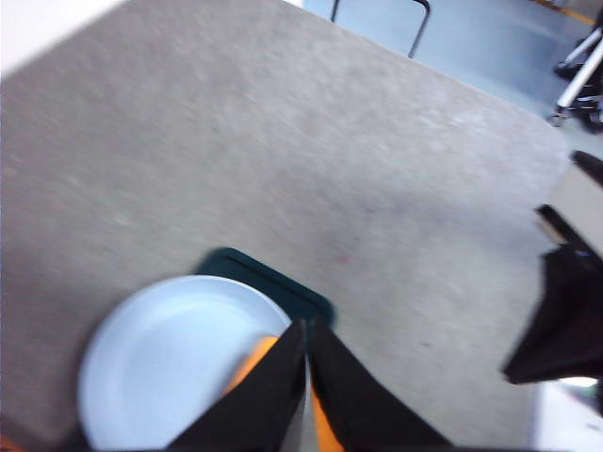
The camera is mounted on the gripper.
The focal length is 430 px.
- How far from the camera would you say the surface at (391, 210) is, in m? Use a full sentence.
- The camera sees the surface at (391, 210) at a depth of 0.600 metres.
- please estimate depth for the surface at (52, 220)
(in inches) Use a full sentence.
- Along the camera's viewing axis, the surface at (52, 220) is 19.7 inches out.
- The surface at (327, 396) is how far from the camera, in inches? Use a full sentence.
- The estimated depth of the surface at (327, 396) from the camera is 3.5 inches.
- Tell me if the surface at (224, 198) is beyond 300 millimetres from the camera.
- yes
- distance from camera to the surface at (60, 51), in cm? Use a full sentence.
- From the lens, the surface at (60, 51) is about 65.8 centimetres away.
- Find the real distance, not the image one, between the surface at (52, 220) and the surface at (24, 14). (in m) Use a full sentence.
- The surface at (24, 14) lies at a distance from the surface at (52, 220) of about 0.331 metres.
